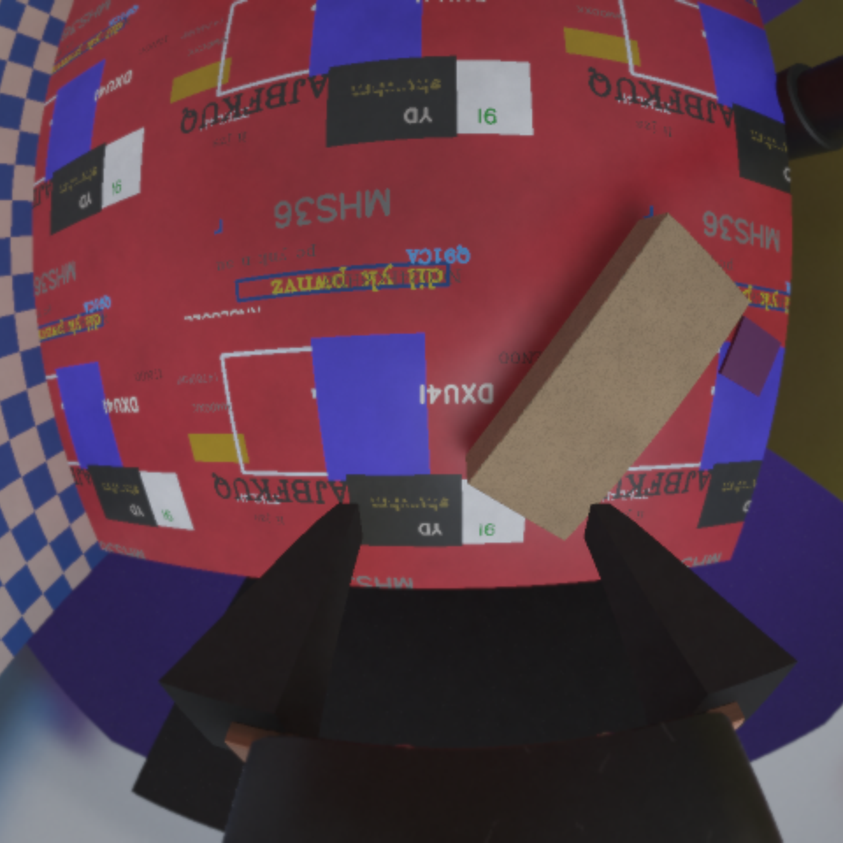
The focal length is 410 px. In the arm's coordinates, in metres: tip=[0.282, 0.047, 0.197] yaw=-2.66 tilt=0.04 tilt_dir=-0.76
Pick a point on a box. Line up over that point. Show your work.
Box: pixel (608, 378)
Where the gripper would land: (465, 397)
Offset right in the picture ≈ 0.088 m
Offset up in the picture ≈ 0.027 m
Picture right, in the arm's axes = (cos(yaw), sin(yaw)) = (cos(-2.66), sin(-2.66)) = (-0.886, -0.463)
Picture up, in the arm's axes = (-sin(yaw), cos(yaw)) = (0.463, -0.886)
Move = offset right · picture right + offset up · picture up = 0.088 · (-0.886, -0.463) + 0.027 · (0.463, -0.886) = (-0.065, -0.065) m
Target = tip + move = (0.282, 0.047) + (-0.065, -0.065) = (0.217, -0.018) m
Length of the move = √((-0.065)² + (-0.065)²) = 0.092 m
Lined up before the move (within 0.02 m)? 0.092 ≥ 0.02, so no
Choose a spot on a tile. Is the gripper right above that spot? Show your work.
Tile: pixel (750, 357)
Where the gripper would land: (465, 397)
Offset right in the picture ≈ 0.239 m
Offset up in the picture ≈ 0.044 m
Picture right, in the arm's axes = (cos(yaw), sin(yaw)) = (cos(-2.66), sin(-2.66)) = (-0.886, -0.463)
Picture up, in the arm's axes = (-sin(yaw), cos(yaw)) = (0.463, -0.886)
Move = offset right · picture right + offset up · picture up = 0.239 · (-0.886, -0.463) + 0.044 · (0.463, -0.886) = (-0.191, -0.150) m
Target = tip + move = (0.282, 0.047) + (-0.191, -0.150) = (0.091, -0.103) m
Length of the move = √((-0.191)² + (-0.150)²) = 0.243 m
Lined up (within 0.02 m)? 0.243 ≥ 0.02, so no
